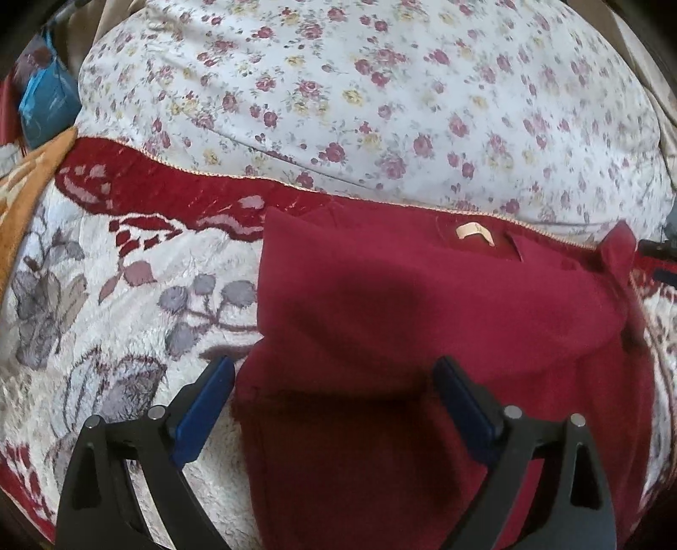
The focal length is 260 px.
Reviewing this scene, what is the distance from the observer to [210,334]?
14.8 centimetres

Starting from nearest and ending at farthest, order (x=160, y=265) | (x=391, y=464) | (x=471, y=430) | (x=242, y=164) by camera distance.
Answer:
1. (x=471, y=430)
2. (x=391, y=464)
3. (x=160, y=265)
4. (x=242, y=164)

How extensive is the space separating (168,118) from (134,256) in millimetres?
228

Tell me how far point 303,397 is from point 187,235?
19.8 cm

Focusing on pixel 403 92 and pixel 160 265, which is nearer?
pixel 160 265

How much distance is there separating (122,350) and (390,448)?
0.164 m

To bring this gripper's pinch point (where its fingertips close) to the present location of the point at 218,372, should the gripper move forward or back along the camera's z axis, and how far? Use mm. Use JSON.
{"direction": "back", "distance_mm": 35}

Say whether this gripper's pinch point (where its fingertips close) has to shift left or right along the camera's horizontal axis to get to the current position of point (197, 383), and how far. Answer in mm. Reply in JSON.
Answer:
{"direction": "left", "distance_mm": 52}

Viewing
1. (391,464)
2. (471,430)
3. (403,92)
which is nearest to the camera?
(471,430)

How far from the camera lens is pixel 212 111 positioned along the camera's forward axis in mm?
269

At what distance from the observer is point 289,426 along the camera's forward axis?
0.107 metres

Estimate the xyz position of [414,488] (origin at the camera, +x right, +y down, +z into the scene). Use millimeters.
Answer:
(36, 93, 86)

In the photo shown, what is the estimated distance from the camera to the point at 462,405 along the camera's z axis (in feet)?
0.260

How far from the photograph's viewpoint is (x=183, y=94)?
10.09 inches

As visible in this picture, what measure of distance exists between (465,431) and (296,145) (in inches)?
12.81

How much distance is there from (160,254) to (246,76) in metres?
0.263

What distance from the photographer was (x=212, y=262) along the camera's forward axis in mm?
188

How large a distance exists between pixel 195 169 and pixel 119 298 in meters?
0.224

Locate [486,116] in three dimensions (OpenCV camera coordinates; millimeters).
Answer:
(203, -223, 251)

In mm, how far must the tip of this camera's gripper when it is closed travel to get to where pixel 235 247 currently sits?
131

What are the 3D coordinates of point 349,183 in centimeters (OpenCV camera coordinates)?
(1.8, -12.5, 30.9)

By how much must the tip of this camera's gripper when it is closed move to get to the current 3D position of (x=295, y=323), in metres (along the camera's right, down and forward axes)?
(-0.021, -0.014, 0.006)

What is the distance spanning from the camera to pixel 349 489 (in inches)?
3.42

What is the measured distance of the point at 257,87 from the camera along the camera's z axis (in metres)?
0.260

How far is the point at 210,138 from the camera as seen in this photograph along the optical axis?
0.286 metres

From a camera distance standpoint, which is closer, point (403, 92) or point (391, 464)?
point (391, 464)

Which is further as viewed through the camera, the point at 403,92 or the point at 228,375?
the point at 403,92
